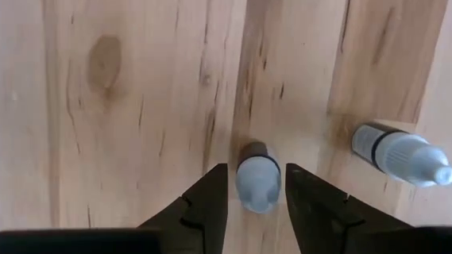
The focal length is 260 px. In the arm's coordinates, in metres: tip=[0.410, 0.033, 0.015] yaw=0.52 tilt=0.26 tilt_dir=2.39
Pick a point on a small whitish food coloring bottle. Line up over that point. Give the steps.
Small whitish food coloring bottle: at (257, 176)
Going straight down, the gripper lands at: (257, 173)
Gap right in the image: about 0.000 m
Gap up in the image: about 0.002 m
Image right, in the arm's axes = (cos(yaw), sin(yaw)) = (cos(0.52), sin(0.52)) = (0.868, 0.497)
Image up, in the arm's axes = (-sin(yaw), cos(yaw)) = (-0.497, 0.868)
Move = gap right * image right + gap up * image up = 0.000 * (0.868, 0.497) + 0.002 * (-0.497, 0.868) = (-0.001, 0.002) m
Goal = tip + move = (0.410, 0.033) + (-0.001, 0.002) = (0.409, 0.035) m
Distance to move = sqrt((-0.001)^2 + 0.002^2) = 0.002 m
Lined up before the move (within 0.02 m)? 0.002 < 0.02, so yes
